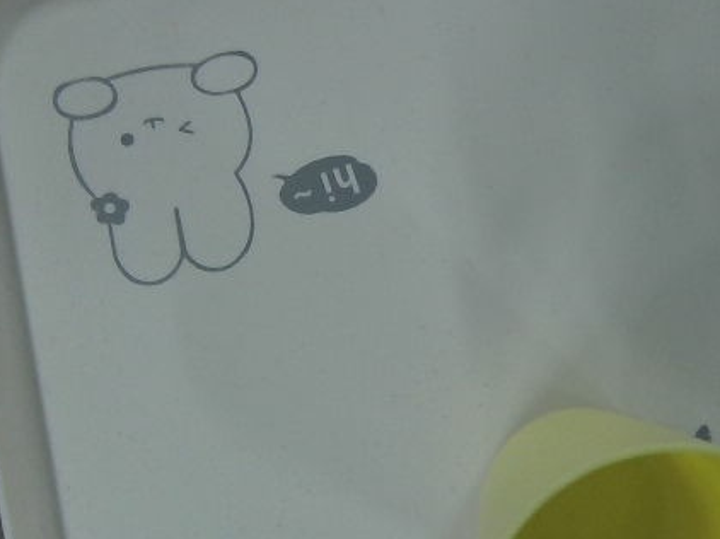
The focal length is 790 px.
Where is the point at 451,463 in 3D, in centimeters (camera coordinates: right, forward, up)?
(2.7, 23.4, -5.6)

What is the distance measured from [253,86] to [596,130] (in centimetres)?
10.2

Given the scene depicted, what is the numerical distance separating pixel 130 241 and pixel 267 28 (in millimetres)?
75

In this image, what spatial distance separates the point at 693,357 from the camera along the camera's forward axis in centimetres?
23.0

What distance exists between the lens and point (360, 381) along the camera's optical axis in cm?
23.5

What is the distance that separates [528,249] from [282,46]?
9.4 cm

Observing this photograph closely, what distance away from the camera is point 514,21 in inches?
8.98

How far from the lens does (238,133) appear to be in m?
0.23

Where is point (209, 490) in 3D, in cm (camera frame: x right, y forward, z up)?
(-4.4, 23.8, -6.4)

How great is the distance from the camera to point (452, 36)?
0.752ft

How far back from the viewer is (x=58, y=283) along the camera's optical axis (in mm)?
238

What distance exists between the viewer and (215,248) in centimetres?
23.5

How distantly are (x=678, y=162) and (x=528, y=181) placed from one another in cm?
4.4

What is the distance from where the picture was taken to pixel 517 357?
9.14 inches

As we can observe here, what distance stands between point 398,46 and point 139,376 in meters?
0.12

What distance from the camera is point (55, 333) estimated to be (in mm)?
239

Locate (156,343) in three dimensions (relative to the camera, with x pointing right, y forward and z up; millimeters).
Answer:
(-59, 237, -22)

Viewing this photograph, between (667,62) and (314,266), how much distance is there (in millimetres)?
120
